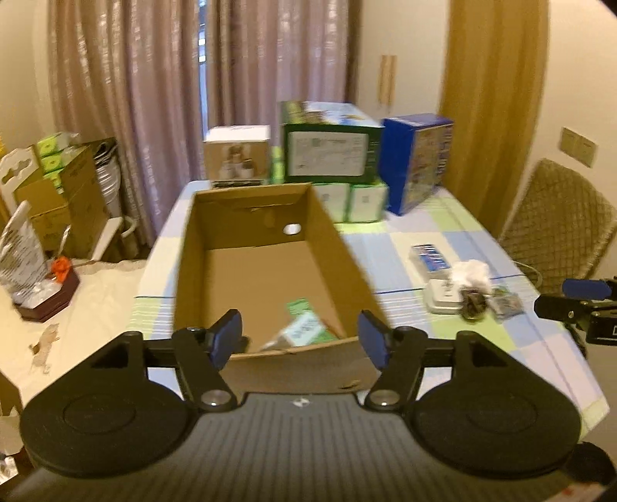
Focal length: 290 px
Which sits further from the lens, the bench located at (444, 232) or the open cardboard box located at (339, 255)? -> bench
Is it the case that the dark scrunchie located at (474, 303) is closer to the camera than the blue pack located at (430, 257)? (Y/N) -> Y
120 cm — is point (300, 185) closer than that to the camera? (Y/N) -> Y
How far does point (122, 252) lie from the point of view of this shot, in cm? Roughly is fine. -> 135
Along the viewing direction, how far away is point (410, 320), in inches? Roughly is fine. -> 17
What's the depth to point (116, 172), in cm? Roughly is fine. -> 128
